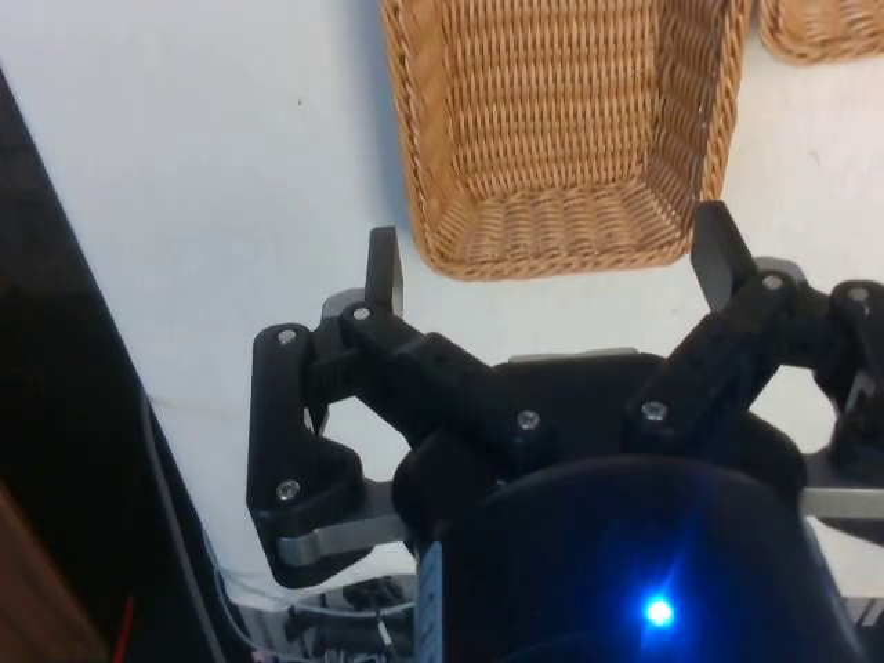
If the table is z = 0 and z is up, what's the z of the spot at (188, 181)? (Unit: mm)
0
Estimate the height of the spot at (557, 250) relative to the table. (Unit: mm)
52
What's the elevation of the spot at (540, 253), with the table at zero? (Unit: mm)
53
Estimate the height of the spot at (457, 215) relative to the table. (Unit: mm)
24
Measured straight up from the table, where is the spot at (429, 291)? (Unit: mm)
0
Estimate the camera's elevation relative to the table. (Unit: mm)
510
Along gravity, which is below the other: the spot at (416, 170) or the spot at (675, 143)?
spot at (675, 143)
